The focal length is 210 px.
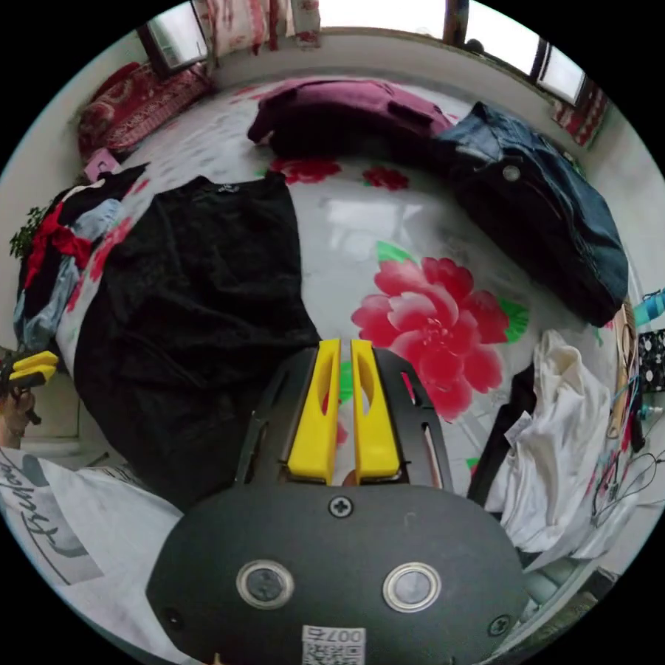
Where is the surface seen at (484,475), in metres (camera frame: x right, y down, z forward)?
(0.203, 0.185, 0.186)

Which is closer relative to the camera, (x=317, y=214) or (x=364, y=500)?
(x=364, y=500)

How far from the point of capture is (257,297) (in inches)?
10.77

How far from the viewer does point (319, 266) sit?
0.949 ft

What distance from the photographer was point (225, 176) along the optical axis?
37.9 centimetres

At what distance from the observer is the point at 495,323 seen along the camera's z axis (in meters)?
0.253

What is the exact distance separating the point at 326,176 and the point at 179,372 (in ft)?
1.433

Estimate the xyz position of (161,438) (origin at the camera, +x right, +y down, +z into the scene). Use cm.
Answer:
(-25.3, 15.1, 21.5)

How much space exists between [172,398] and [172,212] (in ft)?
1.383

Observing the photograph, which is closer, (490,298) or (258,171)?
(490,298)

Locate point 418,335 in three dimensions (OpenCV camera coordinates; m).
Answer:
(0.112, 0.003, 0.255)

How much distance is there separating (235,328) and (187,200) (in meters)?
0.384

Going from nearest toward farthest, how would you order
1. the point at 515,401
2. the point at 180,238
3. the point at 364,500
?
the point at 364,500 → the point at 515,401 → the point at 180,238

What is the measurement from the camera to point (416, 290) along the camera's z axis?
0.273 metres

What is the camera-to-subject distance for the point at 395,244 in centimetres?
29.6

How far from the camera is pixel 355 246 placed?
0.297 meters

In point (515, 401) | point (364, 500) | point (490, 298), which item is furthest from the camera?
point (490, 298)

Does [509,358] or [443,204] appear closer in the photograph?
[509,358]

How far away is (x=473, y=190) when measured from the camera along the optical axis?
0.248 metres

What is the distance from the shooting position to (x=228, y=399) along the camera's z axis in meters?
0.240

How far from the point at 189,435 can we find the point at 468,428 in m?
0.377

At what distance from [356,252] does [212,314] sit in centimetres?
22.9

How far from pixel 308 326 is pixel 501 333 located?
284 millimetres
